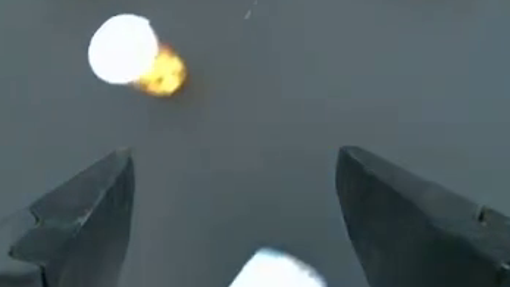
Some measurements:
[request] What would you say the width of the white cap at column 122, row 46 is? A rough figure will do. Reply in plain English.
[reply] I'd estimate 29 mm.
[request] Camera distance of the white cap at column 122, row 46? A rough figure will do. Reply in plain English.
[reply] Roughly 194 mm.
